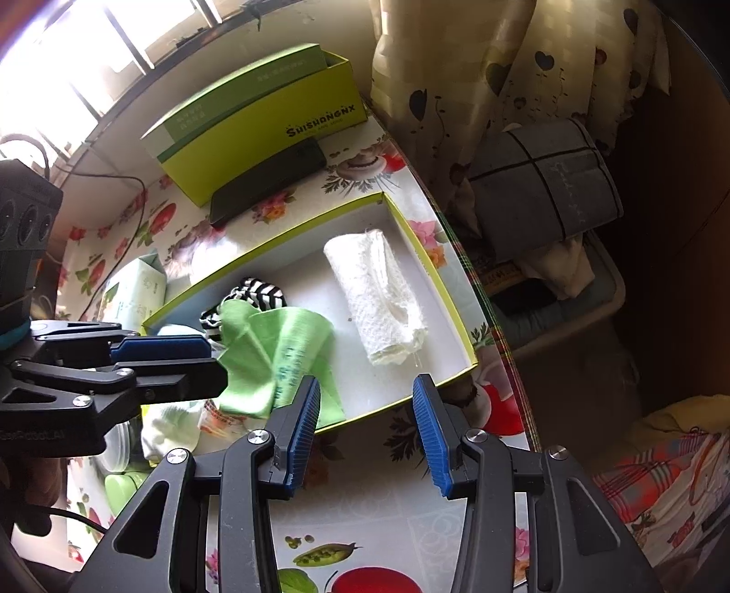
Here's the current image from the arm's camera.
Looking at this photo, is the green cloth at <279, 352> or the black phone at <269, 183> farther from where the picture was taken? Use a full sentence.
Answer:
Comparing the green cloth at <279, 352> with the black phone at <269, 183>, the object at greater depth is the black phone.
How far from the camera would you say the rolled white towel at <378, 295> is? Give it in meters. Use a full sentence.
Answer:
The range from the camera to the rolled white towel at <378, 295> is 0.181 m.
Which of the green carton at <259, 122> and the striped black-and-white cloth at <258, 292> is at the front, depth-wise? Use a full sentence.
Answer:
In this photo, of the green carton at <259, 122> and the striped black-and-white cloth at <258, 292>, the one closer to the camera is the striped black-and-white cloth.
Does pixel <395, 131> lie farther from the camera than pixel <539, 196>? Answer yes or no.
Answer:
no
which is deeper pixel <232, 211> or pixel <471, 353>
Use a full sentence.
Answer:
Looking at pixel <232, 211> and pixel <471, 353>, the one further back is pixel <232, 211>.
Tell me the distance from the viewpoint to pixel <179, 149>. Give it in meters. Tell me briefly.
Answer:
The depth of pixel <179, 149> is 0.252 m.
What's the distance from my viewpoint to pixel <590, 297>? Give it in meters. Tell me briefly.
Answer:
Looking through the camera, pixel <590, 297> is about 0.444 m away.
